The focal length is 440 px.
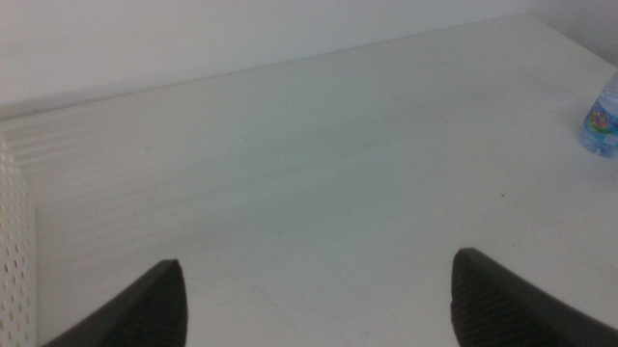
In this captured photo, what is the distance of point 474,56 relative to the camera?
0.713 m

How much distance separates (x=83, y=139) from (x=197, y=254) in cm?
24.1

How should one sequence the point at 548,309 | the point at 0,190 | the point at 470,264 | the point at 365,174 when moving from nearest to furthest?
the point at 548,309 < the point at 470,264 < the point at 0,190 < the point at 365,174

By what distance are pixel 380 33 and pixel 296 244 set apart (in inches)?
16.37

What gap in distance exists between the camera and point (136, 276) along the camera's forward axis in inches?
16.20

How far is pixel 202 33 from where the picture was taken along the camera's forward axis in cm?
58.4

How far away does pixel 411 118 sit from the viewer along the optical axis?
595mm

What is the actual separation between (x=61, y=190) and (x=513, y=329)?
1.672 feet

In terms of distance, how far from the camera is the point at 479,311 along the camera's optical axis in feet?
0.335

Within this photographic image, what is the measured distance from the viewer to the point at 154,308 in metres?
0.093

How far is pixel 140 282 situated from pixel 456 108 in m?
0.581

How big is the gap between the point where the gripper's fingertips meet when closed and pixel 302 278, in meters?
0.304

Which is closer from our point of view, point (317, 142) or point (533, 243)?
point (533, 243)

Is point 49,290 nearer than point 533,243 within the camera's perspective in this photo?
Yes

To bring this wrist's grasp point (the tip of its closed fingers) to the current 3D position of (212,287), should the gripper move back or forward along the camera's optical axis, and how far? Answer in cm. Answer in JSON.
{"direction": "forward", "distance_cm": 28.6}

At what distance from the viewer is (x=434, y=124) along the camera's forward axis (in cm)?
58.7

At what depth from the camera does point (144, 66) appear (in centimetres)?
58.9

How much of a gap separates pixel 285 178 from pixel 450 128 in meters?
0.237

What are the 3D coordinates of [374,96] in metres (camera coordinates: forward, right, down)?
(0.627, 0.087, -0.114)

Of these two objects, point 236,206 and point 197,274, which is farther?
point 236,206

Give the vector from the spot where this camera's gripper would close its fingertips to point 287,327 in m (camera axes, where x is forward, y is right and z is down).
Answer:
(0.261, -0.027, 0.103)

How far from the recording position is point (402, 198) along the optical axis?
1.613 feet

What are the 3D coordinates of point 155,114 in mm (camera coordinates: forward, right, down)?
(586, -211, -83)

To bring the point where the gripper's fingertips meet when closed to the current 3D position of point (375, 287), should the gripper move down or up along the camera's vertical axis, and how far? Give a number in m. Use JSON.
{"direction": "down", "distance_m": 0.076}

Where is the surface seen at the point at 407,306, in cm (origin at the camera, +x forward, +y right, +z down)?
(39.6, 8.4, 11.9)

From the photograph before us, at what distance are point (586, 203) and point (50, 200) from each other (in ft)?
1.935

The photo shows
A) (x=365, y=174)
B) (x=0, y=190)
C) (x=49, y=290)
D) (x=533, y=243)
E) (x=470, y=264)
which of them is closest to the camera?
(x=470, y=264)
